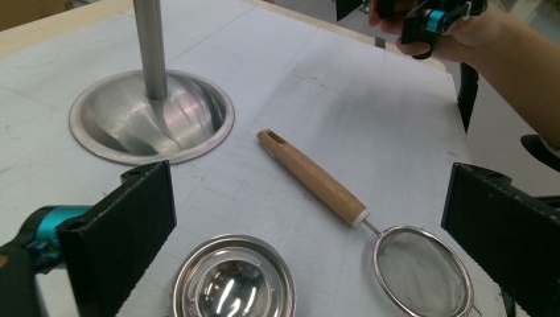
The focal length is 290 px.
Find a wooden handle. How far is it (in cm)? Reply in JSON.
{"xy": [308, 172], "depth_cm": 24.1}
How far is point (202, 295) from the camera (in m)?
0.161
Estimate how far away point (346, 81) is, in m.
0.401
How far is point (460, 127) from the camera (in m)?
0.376
